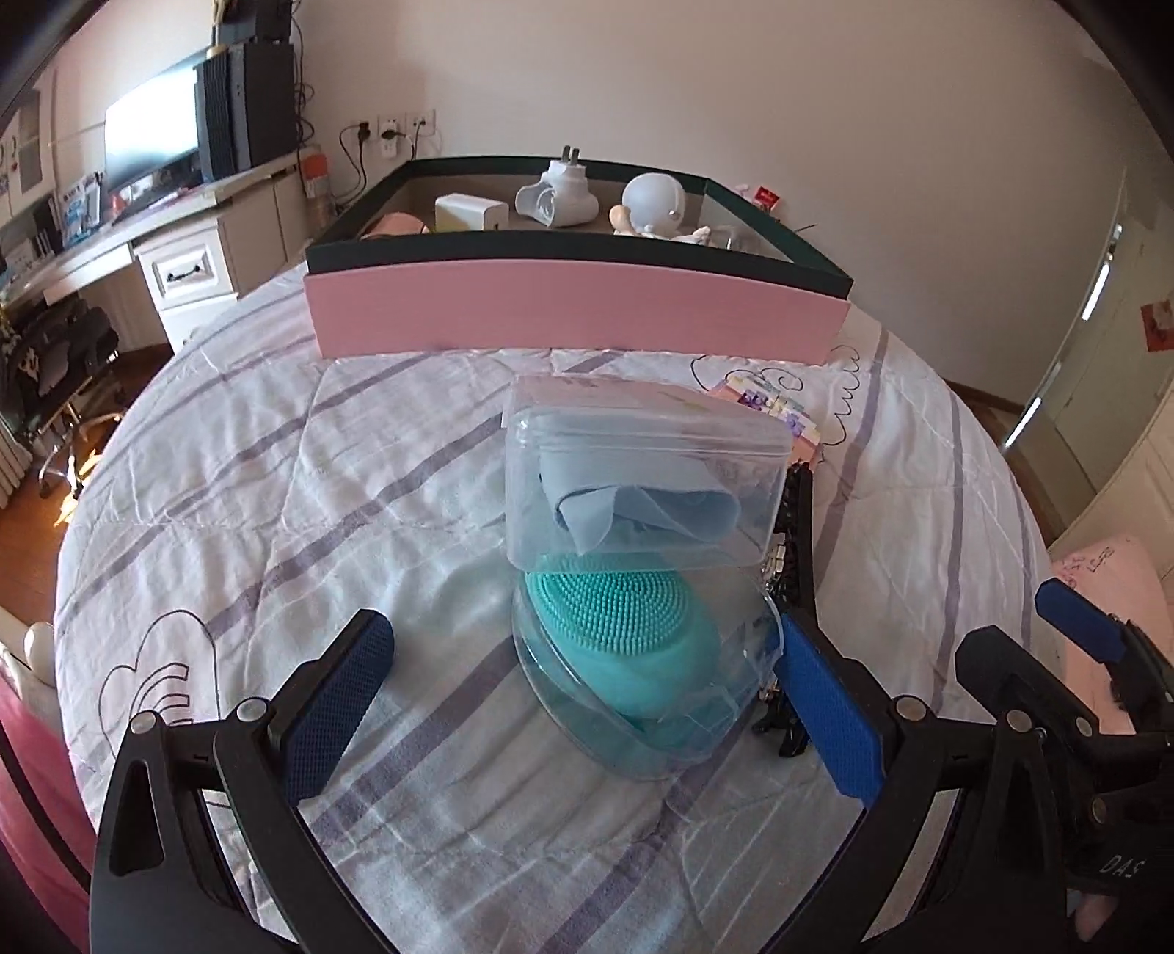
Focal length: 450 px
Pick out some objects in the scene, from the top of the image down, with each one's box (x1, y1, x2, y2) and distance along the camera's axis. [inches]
pink box: [305, 156, 852, 364], 7.8 in
white charger: [435, 193, 509, 233], 9.8 in
clear plastic container: [503, 375, 793, 573], 3.5 in
light blue cloth: [539, 442, 740, 555], 3.6 in
clear plastic container: [514, 568, 783, 780], 3.6 in
teal silicone face brush: [525, 571, 721, 720], 3.7 in

